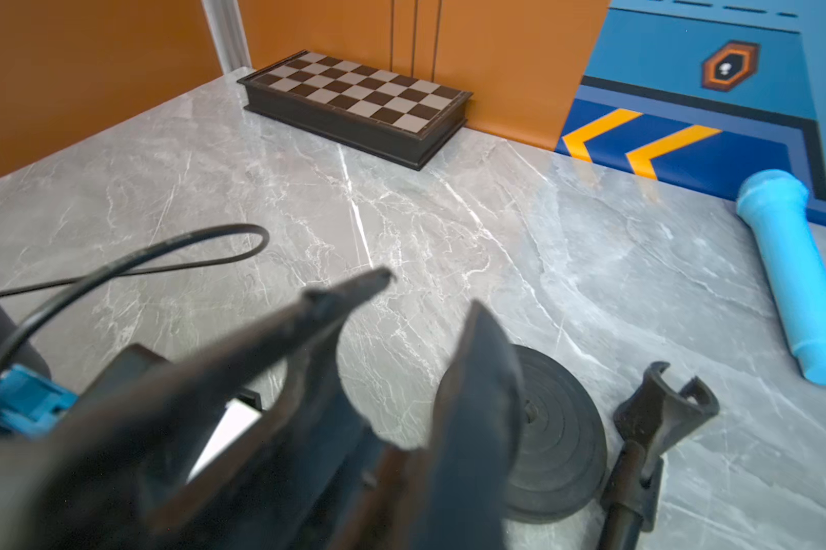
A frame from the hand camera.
Taken left-right from the claw, the pole seen at column 619, row 521 is located 12.8 cm right.
Counting only the direction the gripper points, the pole seen at column 619, row 521 is ahead of the jaw tips by 5.6 cm.
